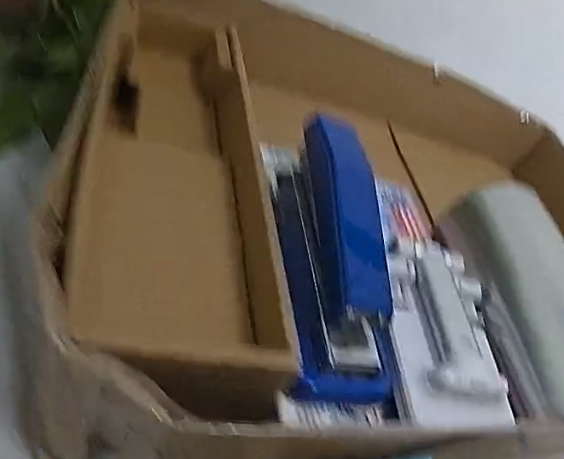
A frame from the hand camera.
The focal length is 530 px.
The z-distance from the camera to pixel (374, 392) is 0.200 m.
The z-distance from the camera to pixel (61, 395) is 0.150 m.
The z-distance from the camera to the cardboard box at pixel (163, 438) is 0.146 m.
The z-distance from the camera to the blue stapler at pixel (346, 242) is 0.227 m.
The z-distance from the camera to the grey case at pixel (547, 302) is 0.268 m.
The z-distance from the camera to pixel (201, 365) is 0.159 m.
